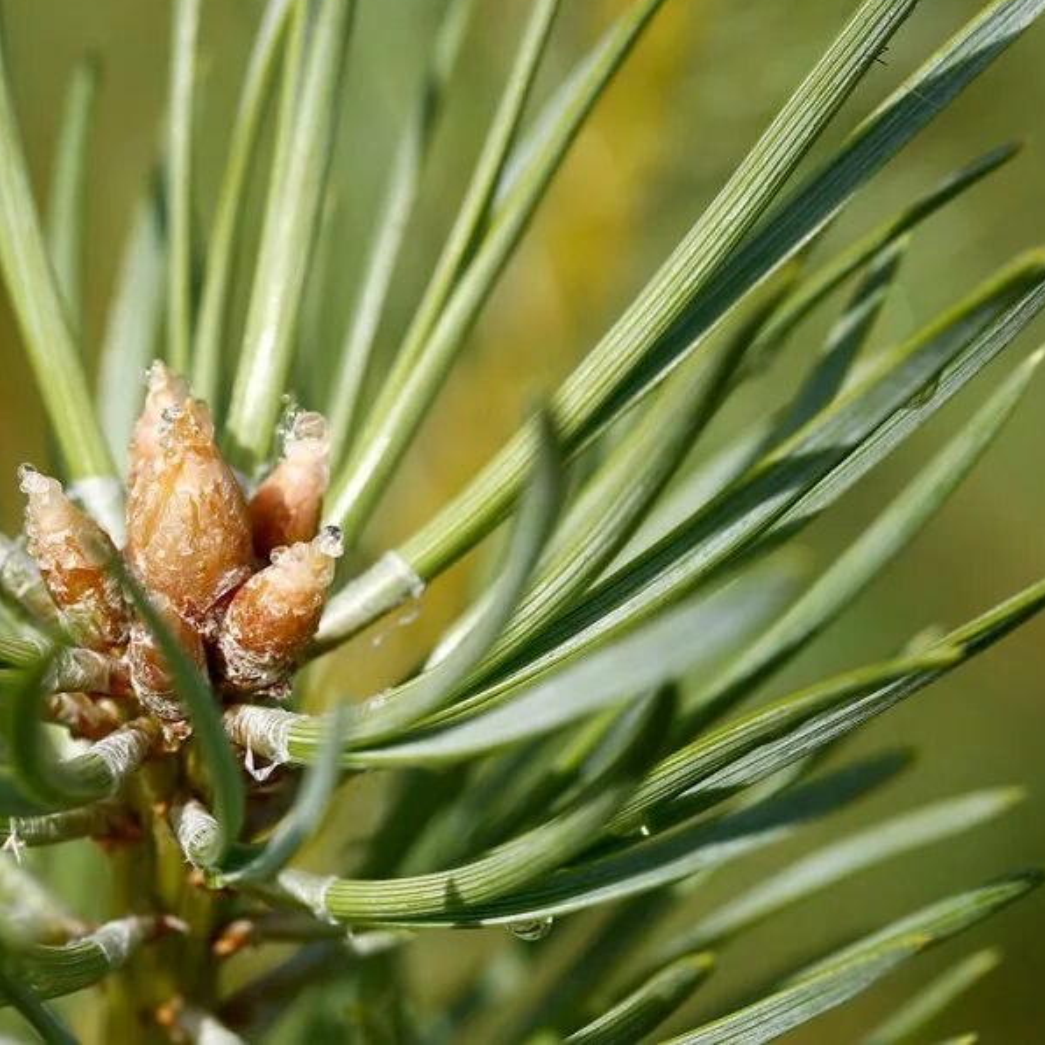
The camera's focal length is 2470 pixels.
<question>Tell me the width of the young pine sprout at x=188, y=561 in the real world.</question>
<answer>I'd estimate 1.6 cm.</answer>
